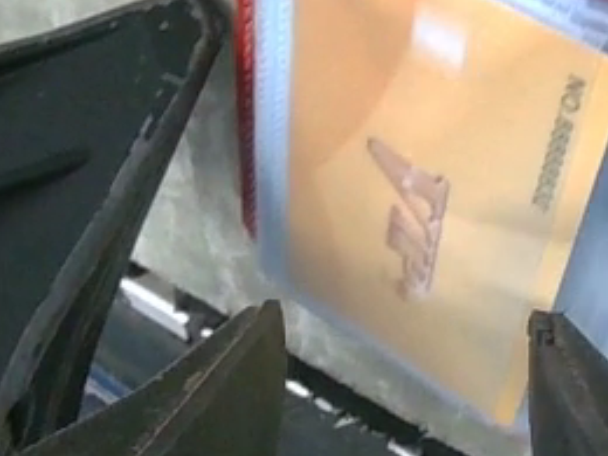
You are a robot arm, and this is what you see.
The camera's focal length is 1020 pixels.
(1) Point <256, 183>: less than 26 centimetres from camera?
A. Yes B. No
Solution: A
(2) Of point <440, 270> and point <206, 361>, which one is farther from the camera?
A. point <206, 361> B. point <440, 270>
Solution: B
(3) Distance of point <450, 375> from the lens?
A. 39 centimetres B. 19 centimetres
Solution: B
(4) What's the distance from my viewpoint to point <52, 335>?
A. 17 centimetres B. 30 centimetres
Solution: A
